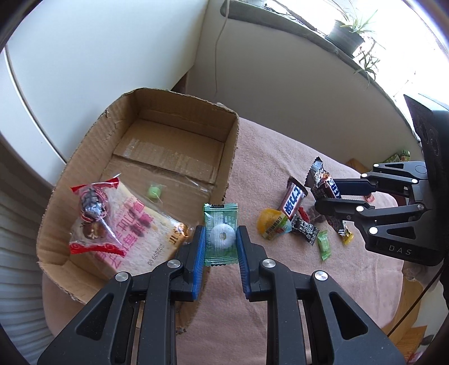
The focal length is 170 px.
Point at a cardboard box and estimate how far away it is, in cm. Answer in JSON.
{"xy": [172, 139], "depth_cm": 23.9}
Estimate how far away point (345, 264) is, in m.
0.23
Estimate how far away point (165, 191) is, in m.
0.20
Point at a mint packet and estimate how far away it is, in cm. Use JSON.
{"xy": [220, 218], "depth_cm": 12.4}
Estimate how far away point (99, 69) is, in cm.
15.5
